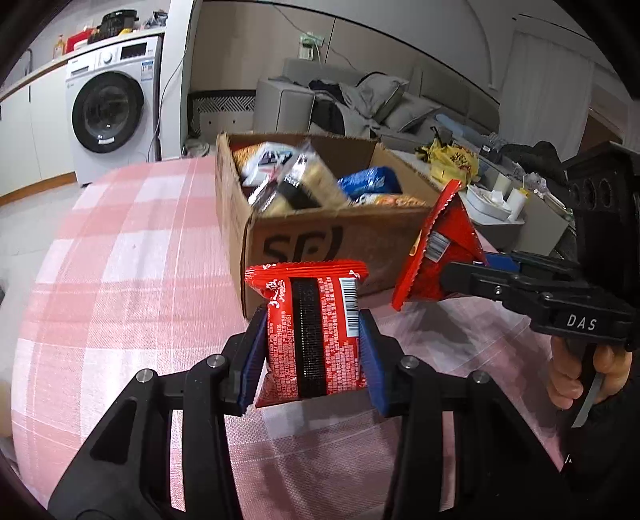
Along the viewing direction, how far away is the surface at x=421, y=218 (cm)?
Answer: 18.5
Along the viewing direction, how far away is the surface at x=288, y=380 (cm)?
Answer: 9.4
Along the viewing direction, how far away is the surface at x=521, y=291 (cm)?
Answer: 10.4
Along the viewing direction, how far away is the surface at x=364, y=342 (cm)?
Answer: 9.4
Along the viewing direction, how far away is the surface at x=258, y=199 (cm)?
Answer: 17.2
Along the viewing direction, how far away is the surface at x=491, y=135 (cm)?
Answer: 280.5
what is distance between the surface at x=521, y=291 and the surface at x=258, y=199
[cm]
Answer: 18.5
Guess how far the surface at x=137, y=359 is from the lens. [cm]
Answer: 13.9
